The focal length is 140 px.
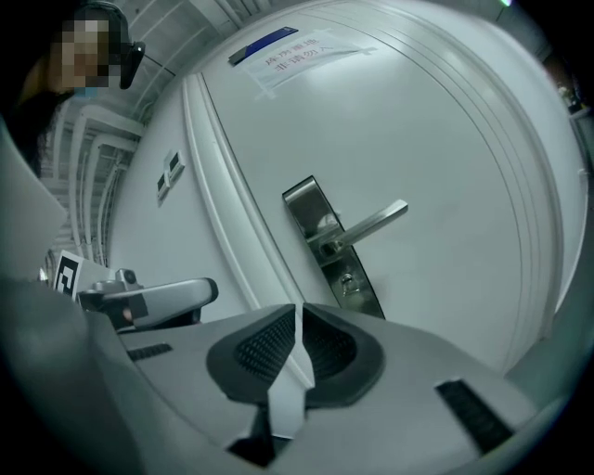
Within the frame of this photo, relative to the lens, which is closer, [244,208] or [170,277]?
[244,208]

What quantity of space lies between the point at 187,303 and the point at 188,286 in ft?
0.050

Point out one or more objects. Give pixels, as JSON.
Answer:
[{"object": "paper notice", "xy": [306, 51]}]

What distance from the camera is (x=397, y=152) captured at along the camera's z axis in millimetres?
201

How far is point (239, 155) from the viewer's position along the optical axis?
0.944ft

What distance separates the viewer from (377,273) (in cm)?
22.4

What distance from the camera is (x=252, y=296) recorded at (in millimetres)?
271

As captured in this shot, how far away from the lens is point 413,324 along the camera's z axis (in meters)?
0.205

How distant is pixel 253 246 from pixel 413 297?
32.8 centimetres

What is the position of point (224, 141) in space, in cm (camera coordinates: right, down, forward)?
(-19.4, -24.8, 30.2)

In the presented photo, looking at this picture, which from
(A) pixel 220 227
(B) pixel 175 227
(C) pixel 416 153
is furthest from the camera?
(B) pixel 175 227

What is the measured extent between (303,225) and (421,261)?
0.225 metres

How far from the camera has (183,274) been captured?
1.240ft

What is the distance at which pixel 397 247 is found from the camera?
0.213 m

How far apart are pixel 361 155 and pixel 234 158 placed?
282mm

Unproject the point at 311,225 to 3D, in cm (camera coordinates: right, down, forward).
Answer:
(2.3, -1.7, 24.3)

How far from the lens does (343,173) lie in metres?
0.231

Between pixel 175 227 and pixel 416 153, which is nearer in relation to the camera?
pixel 416 153
